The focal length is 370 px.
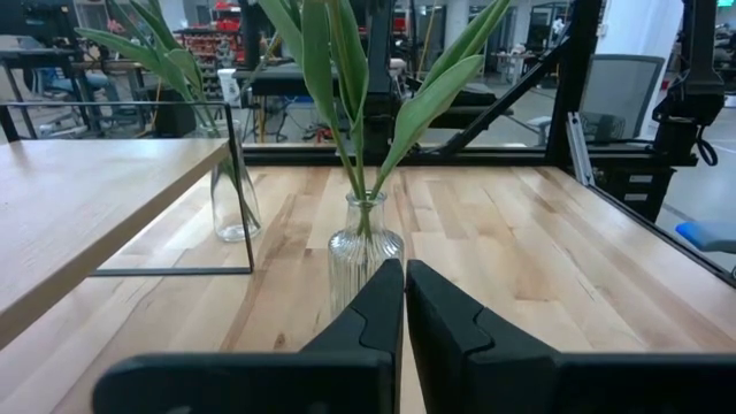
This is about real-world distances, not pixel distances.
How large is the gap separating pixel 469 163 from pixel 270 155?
370 millimetres

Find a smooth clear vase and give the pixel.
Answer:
(234, 201)

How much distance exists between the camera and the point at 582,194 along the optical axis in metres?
0.570

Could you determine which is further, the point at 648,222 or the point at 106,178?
the point at 648,222

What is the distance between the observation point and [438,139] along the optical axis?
82.9 cm

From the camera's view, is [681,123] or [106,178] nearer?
[106,178]

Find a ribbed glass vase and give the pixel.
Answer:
(367, 248)

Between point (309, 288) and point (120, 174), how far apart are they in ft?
0.625

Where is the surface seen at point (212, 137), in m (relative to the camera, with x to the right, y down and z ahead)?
(-0.148, -0.067, 0.344)

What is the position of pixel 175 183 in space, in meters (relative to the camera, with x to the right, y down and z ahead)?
(-0.126, -0.017, 0.238)

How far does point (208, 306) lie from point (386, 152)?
1.473ft

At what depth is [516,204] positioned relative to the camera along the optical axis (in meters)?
0.540

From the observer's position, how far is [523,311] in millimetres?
337

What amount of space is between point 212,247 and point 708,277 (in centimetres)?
53.6

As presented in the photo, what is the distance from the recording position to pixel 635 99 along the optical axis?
1.693 meters

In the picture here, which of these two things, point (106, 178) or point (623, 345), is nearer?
point (106, 178)

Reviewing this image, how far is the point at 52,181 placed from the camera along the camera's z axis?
237 mm

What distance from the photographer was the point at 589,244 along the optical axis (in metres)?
0.440

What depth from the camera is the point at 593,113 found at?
1.748 metres
